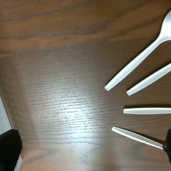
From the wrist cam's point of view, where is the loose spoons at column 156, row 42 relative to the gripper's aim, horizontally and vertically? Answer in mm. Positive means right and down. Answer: [88, -36]
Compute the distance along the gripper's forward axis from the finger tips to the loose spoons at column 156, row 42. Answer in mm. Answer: 142
